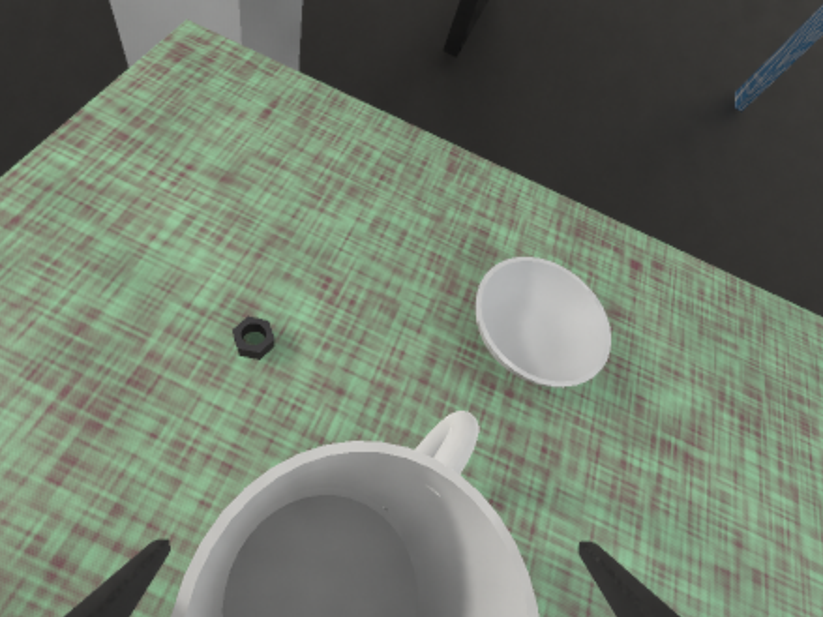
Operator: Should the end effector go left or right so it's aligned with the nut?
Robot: Looks like left.
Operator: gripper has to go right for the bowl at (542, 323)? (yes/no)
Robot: Yes
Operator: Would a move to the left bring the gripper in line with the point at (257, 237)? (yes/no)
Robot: Yes
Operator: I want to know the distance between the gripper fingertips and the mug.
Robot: The gap is 4.0 inches.
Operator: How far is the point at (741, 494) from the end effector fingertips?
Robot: 10.5 inches in a straight line.
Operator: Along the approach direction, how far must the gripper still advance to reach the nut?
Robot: Approximately 5.2 inches.
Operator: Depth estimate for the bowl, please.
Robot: About 11.4 inches.
